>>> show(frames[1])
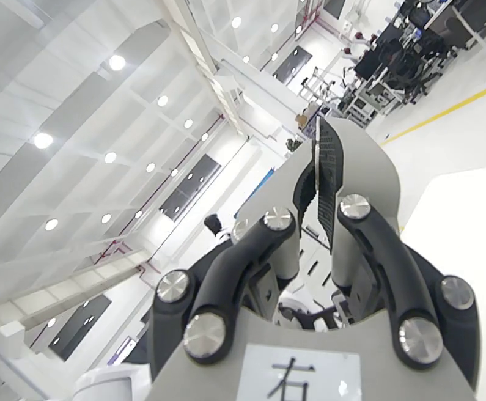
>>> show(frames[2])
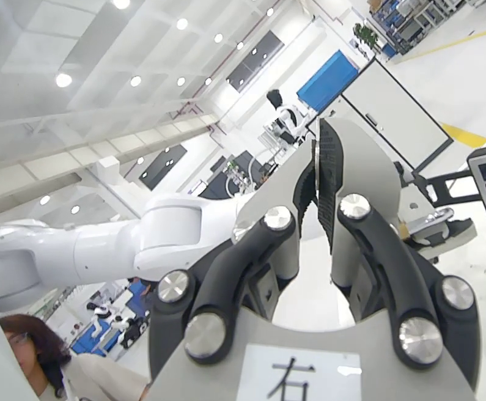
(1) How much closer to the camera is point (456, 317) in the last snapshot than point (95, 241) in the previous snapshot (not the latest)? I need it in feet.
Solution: 21.5 feet.
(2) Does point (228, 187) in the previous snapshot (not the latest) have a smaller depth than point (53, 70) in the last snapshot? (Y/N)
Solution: N.
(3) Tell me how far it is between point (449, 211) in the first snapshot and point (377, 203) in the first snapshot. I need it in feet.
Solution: 1.7 feet.
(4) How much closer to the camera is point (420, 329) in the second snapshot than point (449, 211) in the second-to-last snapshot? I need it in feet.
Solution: 1.4 feet.
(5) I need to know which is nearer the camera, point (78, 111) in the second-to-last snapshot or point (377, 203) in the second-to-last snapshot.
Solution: Point (377, 203) in the second-to-last snapshot.
